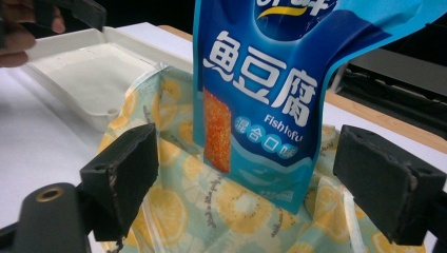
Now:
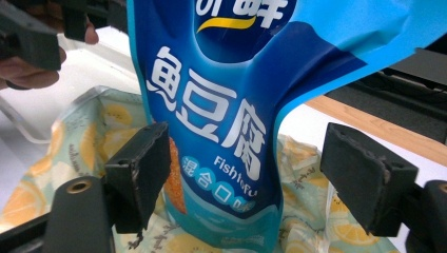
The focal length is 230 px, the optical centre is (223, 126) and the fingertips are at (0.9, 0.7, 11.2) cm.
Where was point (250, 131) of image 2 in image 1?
[300, 89]
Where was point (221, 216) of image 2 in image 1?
[265, 166]
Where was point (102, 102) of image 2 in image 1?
[164, 77]
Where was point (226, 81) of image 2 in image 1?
[279, 55]
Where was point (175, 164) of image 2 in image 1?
[226, 127]
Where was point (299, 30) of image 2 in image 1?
[342, 15]
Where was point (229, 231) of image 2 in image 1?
[267, 183]
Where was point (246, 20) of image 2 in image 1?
[299, 9]
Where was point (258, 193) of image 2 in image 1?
[303, 139]
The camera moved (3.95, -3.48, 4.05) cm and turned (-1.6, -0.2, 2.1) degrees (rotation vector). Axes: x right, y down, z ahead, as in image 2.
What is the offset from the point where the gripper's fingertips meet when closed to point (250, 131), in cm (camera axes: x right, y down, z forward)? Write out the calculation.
Match in image 1: (300, 89)
Lens distortion: small
Without the rotation = (300, 89) rotated by (1.6, 0.2, -2.1) degrees = (300, 79)
Shift in y = 79 − 131 = -52 px
Pixels from centre = 79 − 126 = -47 px
Depth = (focal length × move down − pixels from centre × move ahead) ÷ shift = (230 × (-3.48) − (-47) × 4.05) ÷ (-52) = (-800.4 − (-190.35)) ÷ (-52) = -610.05 ÷ (-52) = 11.7 cm
Right of the camera = (x − centre x) × depth ÷ focal length = (250 − 223) × 11.7 ÷ 230 = 1.4 cm
Down from the camera = (y − centre y) × depth ÷ focal length = (131 − 126) × 11.7 ÷ 230 = 0.3 cm
Offset = (right, down, depth) − fingertips = (1.4, 0.3, 11.7) − (0.9, 0.7, 11.2) = (0.5, -0.4, 0.5) cm
Between the fingers? maybe
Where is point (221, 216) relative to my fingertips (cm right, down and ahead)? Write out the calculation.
Match in image 1: (265, 166)
Lens distortion: small
Without the rotation = (265, 166) rotated by (1.6, 0.2, -2.1) degrees = (267, 158)
Shift in y = 158 − 216 = -58 px
Pixels from centre = 158 − 126 = 32 px
Depth = (focal length × move down − pixels from centre × move ahead) ÷ shift = (230 × (-3.48) − 32 × 4.05) ÷ (-58) = (-800.4 − 129.6) ÷ (-58) = -930 ÷ (-58) = 16.0 cm
Right of the camera = (x − centre x) × depth ÷ focal length = (221 − 223) × 16.0 ÷ 230 = -0.1 cm
Down from the camera = (y − centre y) × depth ÷ focal length = (216 − 126) × 16.0 ÷ 230 = 6.3 cm
Offset = (right, down, depth) − fingertips = (-0.1, 6.3, 16.0) − (0.9, 0.7, 11.2) = (-1.0, 5.6, 4.8) cm
Between the fingers? no
